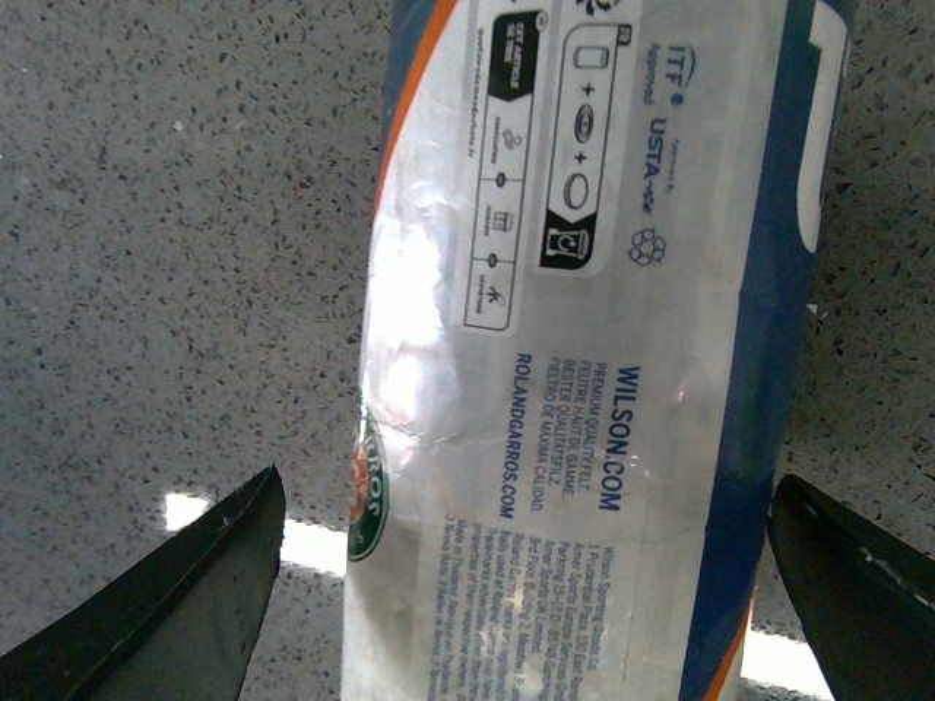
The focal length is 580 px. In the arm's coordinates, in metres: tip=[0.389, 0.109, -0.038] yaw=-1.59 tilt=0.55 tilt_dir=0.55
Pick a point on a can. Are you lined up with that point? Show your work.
Can: at (585, 352)
Going straight down, the gripper lands at: (513, 487)
Offset right in the picture ~ 0.014 m
Offset up in the picture ~ 0.024 m
Picture right, in the arm's axes = (cos(yaw), sin(yaw)) = (cos(-1.59), sin(-1.59)) = (-0.019, -1.000)
Picture up, in the arm's axes = (-sin(yaw), cos(yaw)) = (1.000, -0.019)
Move = offset right * picture right + offset up * picture up = 0.014 * (-0.019, -1.000) + 0.024 * (1.000, -0.019) = (0.024, -0.014) m
Goal = tip + move = (0.389, 0.109) + (0.024, -0.014) = (0.413, 0.095) m
Distance to move = sqrt(0.024**2 + (-0.014)**2) = 0.028 m
Lined up (within 0.02 m)? 0.028 >= 0.02, so no
